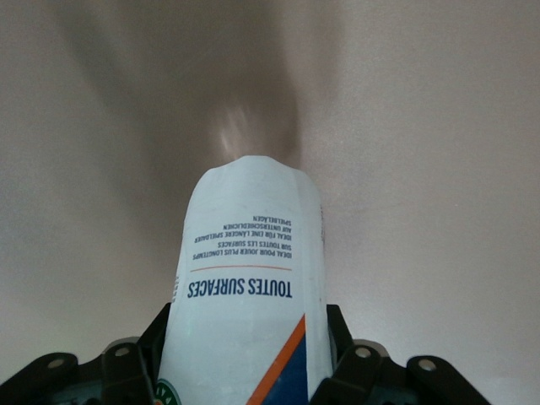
> What's the camera's distance to the surface at (256, 351), in metres? Format: JSON
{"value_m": 0.101}
> How far off is the surface at (380, 250) from whoever took this picture, in metres? Format: JSON
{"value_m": 0.262}
> How far back from the lens is the surface at (488, 259), in metres? Format: JSON
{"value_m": 0.263}
> how far is it the surface at (190, 195) to the surface at (256, 351)
(in metres) Format: JSON
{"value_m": 0.156}
> Check whether the distance from the camera to the surface at (130, 117) exceeds 0.1 m. Format: JSON
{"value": true}
